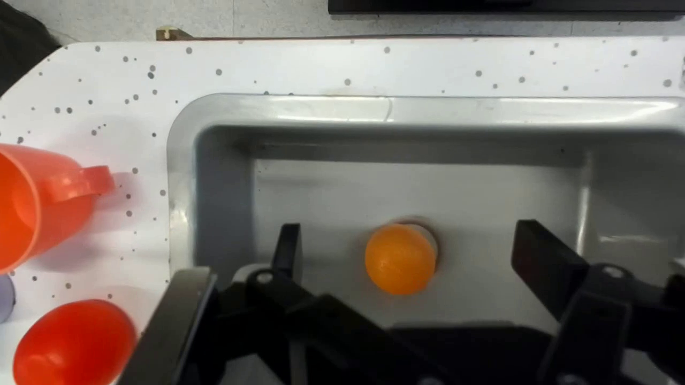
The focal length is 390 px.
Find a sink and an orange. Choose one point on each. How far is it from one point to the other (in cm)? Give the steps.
Sink: at (332, 113), depth ≈ 19.0 cm
Orange: at (400, 261), depth ≈ 20.4 cm
Difference across the image ≈ 8.2 cm
Depth difference = 20.4 - 19.0 = 1.4 cm
Total distance = √(difference across the image² + depth difference²) = √(8.2² + 1.4²) = 8.3 cm
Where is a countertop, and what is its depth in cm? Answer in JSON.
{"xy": [299, 69], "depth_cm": 19.0}
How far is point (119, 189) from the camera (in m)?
0.207
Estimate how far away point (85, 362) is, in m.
0.186
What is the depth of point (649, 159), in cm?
19.1
